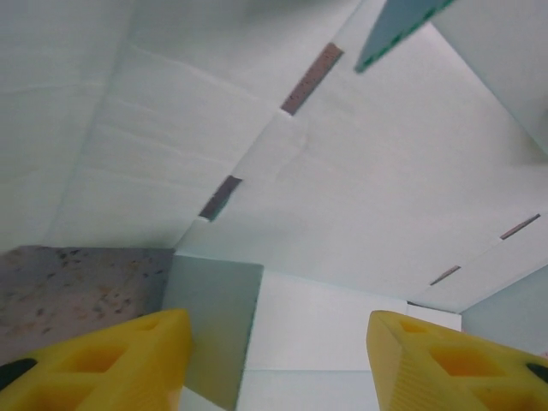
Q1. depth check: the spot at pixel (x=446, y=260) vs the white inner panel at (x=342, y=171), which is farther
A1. the spot at pixel (x=446, y=260)

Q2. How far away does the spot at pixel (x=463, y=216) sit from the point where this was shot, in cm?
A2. 14.9 cm

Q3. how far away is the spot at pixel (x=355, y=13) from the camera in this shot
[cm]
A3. 7.4 cm

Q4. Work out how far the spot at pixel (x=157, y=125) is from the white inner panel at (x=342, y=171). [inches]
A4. 2.4 in

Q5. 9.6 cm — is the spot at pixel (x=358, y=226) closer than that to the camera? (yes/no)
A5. no

